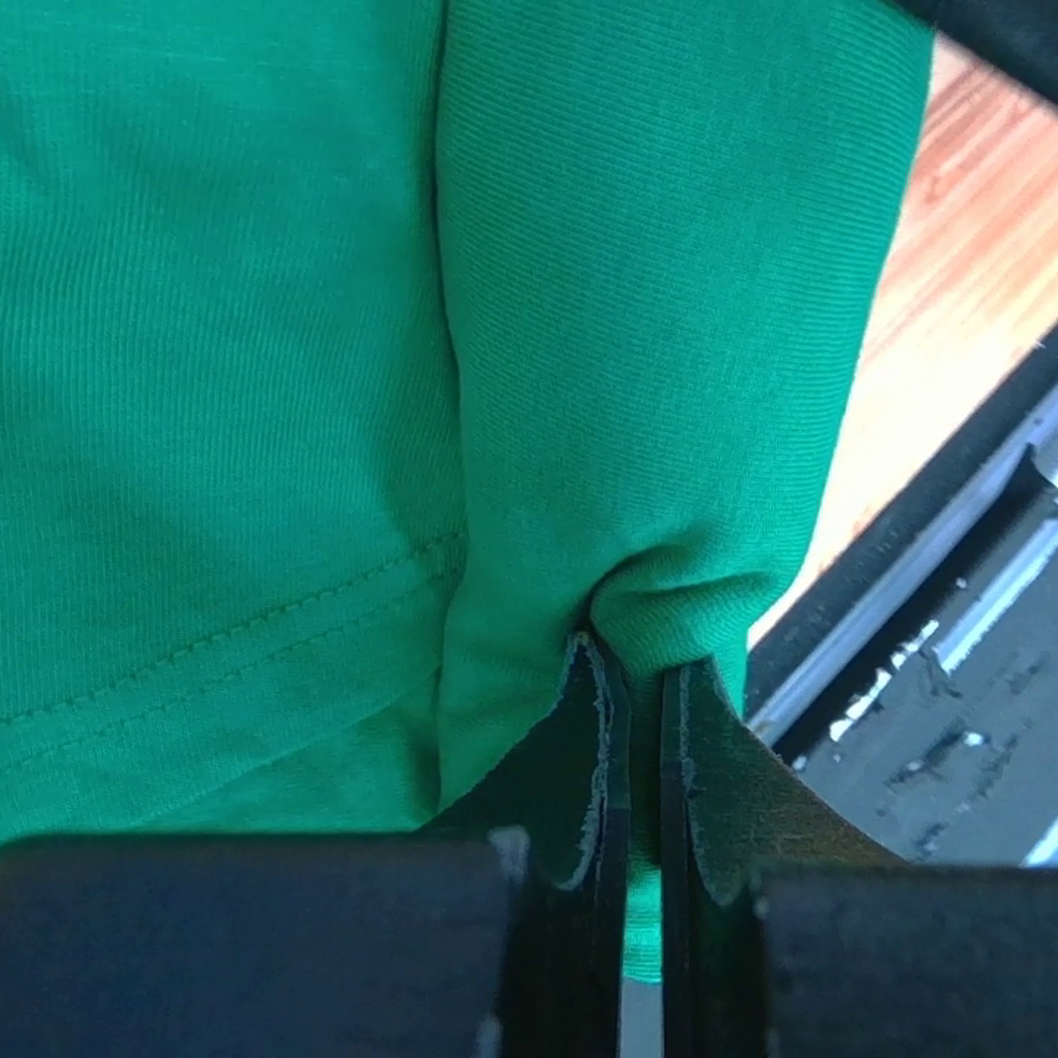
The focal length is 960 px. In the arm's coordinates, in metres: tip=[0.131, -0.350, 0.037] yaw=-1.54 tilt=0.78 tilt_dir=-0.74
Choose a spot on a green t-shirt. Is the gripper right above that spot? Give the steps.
Green t-shirt: at (284, 325)
Going straight down, the gripper lands at: (572, 607)
Offset right in the image ≈ -0.043 m
Offset up in the image ≈ 0.051 m
Image right, in the arm's axes = (cos(yaw), sin(yaw)) = (cos(-1.54), sin(-1.54)) = (0.031, -1.000)
Image up, in the arm's axes = (-sin(yaw), cos(yaw)) = (1.000, 0.031)
Move = offset right × image right + offset up × image up = -0.043 × (0.031, -1.000) + 0.051 × (1.000, 0.031) = (0.050, 0.045) m
New position = tip + move = (0.131, -0.350) + (0.050, 0.045) = (0.181, -0.305) m
Length of the move = √(0.050² + 0.045²) = 0.067 m
Lined up (within 0.02 m)? 0.067 ≥ 0.02, so no
